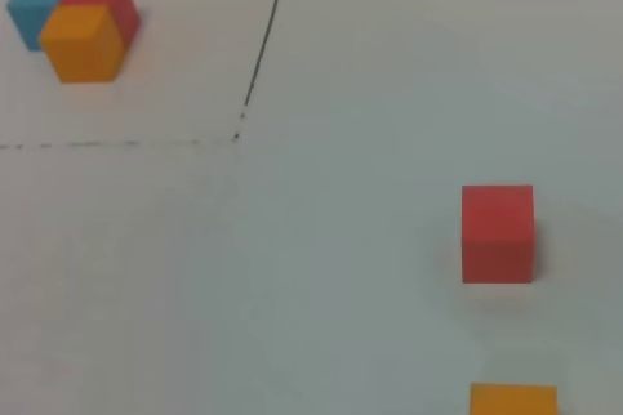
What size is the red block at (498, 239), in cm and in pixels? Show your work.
Physical size: about 5.4 cm
Edges: (498, 186), (498, 282)
Size in the image = 282 - 186 = 96 px
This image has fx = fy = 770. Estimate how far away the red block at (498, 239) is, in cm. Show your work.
Distance from the camera = focal length * physical size / size in the image = 770 * 5.4 / 96 = 43.3 cm
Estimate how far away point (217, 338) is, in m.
0.435
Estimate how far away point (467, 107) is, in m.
0.544
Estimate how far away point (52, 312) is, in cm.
45.4
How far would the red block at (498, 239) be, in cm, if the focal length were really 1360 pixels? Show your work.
Distance from the camera = focal length * physical size / size in the image = 1360 * 5.4 / 96 = 76.5 cm
